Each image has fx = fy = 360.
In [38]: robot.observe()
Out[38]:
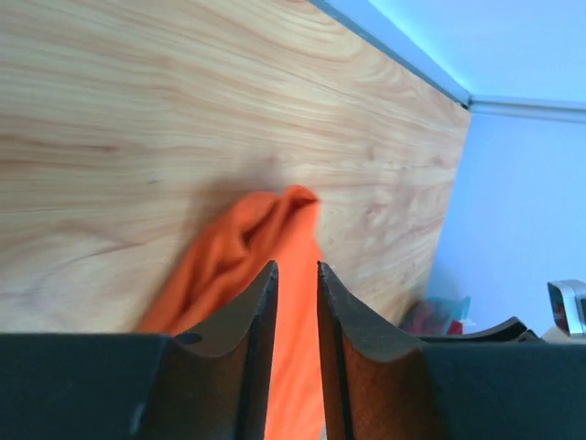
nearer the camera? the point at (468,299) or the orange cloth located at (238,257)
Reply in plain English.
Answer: Looking at the point at (468,299) and the orange cloth located at (238,257), the camera sits closer to the orange cloth located at (238,257).
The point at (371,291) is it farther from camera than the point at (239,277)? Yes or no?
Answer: yes
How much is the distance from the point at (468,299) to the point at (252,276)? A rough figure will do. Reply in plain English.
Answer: The Euclidean distance from the point at (468,299) to the point at (252,276) measures 63 cm.
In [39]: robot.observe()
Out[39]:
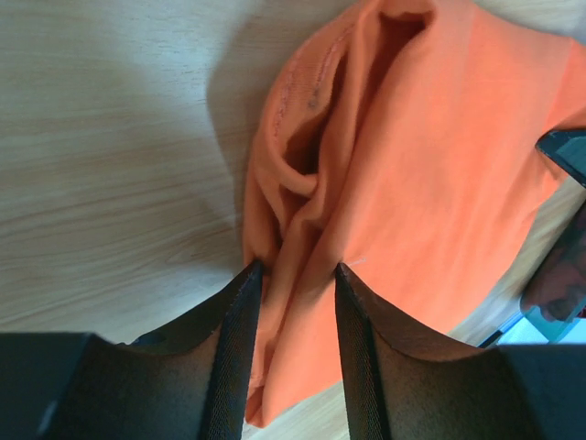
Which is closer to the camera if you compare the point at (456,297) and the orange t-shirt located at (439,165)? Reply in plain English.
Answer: Of the point at (456,297) and the orange t-shirt located at (439,165), the lower depth value goes to the orange t-shirt located at (439,165).
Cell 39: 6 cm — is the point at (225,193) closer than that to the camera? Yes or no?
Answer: no
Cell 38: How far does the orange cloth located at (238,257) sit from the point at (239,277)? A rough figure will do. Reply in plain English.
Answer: The 3D distance between the point at (239,277) and the orange cloth located at (238,257) comes to 1 cm.
